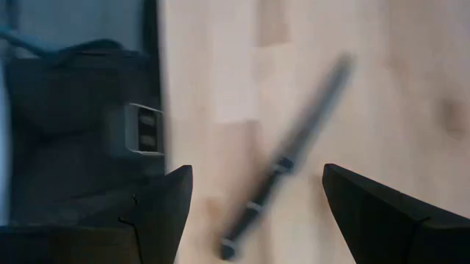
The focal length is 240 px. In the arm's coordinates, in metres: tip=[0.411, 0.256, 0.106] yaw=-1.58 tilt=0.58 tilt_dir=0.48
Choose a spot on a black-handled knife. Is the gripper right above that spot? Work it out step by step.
Black-handled knife: pixel (286, 162)
Going straight down, the gripper lands at: (287, 169)
Gap right in the picture ~ -0.001 m
Gap up in the picture ~ 0.007 m
Picture right, in the arm's axes = (cos(yaw), sin(yaw)) = (cos(-1.58), sin(-1.58)) = (-0.009, -1.000)
Picture up, in the arm's axes = (-sin(yaw), cos(yaw)) = (1.000, -0.009)
Move = gap right * picture right + gap up * picture up = -0.001 * (-0.009, -1.000) + 0.007 * (1.000, -0.009) = (0.007, 0.001) m
New position = tip + move = (0.411, 0.256) + (0.007, 0.001) = (0.418, 0.257) m
Length of the move = sqrt(0.007**2 + 0.001**2) = 0.007 m
Lined up (within 0.02 m)? 0.007 < 0.02, so yes
